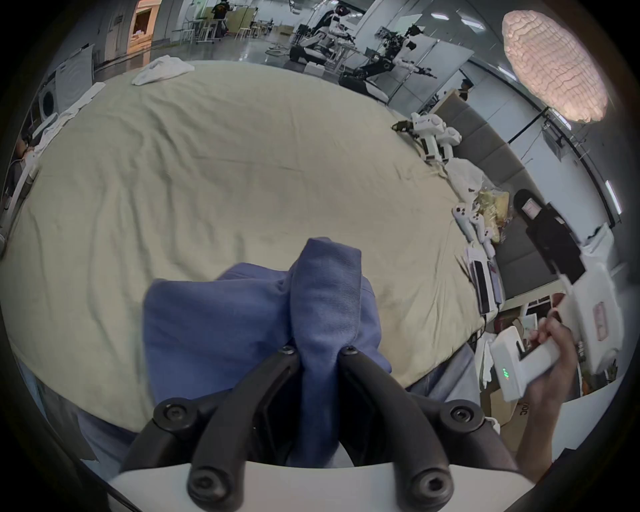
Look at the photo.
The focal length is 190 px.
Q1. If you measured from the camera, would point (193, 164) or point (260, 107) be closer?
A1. Point (193, 164)

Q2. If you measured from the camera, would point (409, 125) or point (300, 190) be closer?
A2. Point (300, 190)

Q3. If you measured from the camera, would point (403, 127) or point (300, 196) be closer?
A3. Point (300, 196)

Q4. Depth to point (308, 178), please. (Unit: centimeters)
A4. 30.0 cm

